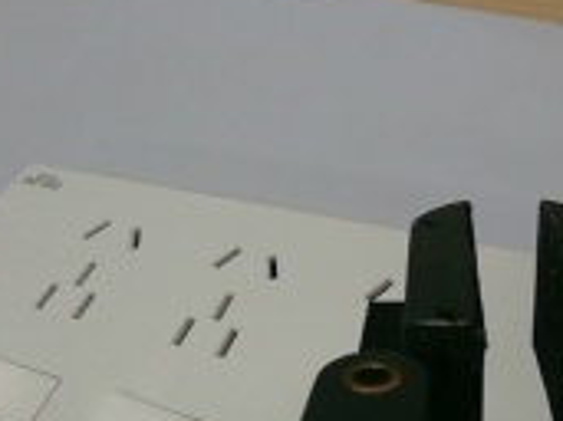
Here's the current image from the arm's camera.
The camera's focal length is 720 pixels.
How far does the white power strip @ x=156, y=317 lie from the point of view of this shot (inches)? A rough figure will do. Format: JSON
Answer:
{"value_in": 7}
How far does the spot at pixel x=57, y=379 lie from the point of view of this shot (inches)? A rough figure will do. Format: JSON
Answer:
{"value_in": 7}
How far does the spot at pixel x=558, y=113 lie from the point of view of this shot (inches)? A rough figure will do. Format: JSON
Answer:
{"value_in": 9}
